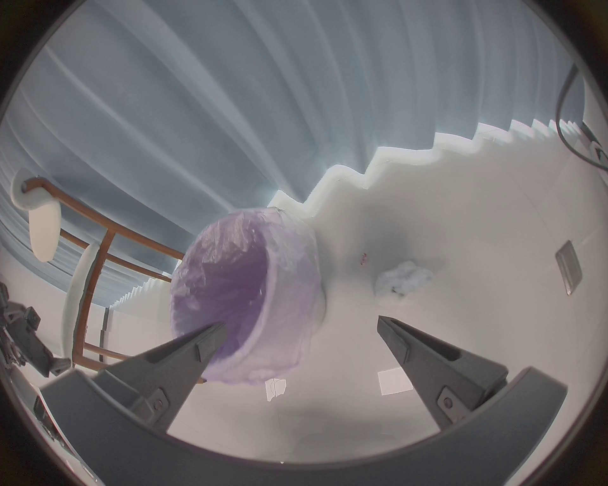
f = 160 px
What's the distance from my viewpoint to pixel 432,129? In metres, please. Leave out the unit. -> 0.336
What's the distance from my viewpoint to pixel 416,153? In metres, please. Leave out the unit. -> 0.411
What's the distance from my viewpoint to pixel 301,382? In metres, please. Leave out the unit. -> 0.294
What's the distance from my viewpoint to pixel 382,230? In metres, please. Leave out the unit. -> 0.379
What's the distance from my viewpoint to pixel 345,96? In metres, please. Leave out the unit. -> 0.277
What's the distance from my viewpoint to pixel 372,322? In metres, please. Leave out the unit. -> 0.301
